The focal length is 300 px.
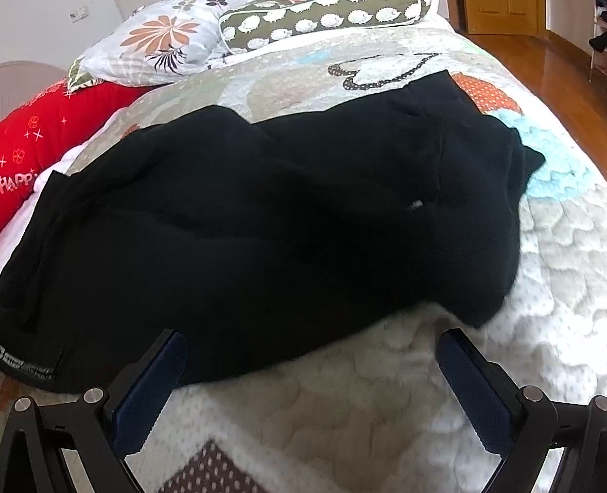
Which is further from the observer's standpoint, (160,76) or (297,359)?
(160,76)

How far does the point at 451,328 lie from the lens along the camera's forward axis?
4.32 inches

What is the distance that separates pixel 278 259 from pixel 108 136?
49.6cm

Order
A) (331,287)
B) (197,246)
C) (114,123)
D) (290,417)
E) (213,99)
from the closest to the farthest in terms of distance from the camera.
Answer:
(290,417) < (331,287) < (197,246) < (213,99) < (114,123)

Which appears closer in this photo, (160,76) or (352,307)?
(352,307)

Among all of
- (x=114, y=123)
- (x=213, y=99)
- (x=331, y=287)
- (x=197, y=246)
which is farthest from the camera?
(x=114, y=123)

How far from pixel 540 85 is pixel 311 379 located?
1.866 m

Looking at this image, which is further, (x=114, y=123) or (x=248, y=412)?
(x=114, y=123)

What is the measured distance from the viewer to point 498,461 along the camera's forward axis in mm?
69

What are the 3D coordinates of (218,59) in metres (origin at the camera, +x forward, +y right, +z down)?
(0.522, -0.181, -0.392)

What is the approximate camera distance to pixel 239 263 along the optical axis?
0.484ft

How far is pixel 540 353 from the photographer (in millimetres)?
88

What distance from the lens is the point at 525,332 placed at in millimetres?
96

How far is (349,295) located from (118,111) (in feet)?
2.471

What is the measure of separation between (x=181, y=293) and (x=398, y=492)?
0.444 ft

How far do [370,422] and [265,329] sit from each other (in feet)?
0.198

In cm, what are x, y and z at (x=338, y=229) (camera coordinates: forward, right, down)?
(14.1, 1.7, -0.8)

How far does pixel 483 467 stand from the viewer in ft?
0.230

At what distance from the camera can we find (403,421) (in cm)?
9.3

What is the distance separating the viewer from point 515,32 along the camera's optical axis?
1.528m

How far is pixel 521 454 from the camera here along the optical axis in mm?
41

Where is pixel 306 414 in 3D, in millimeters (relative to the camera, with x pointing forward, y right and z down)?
(106, 1, 67)
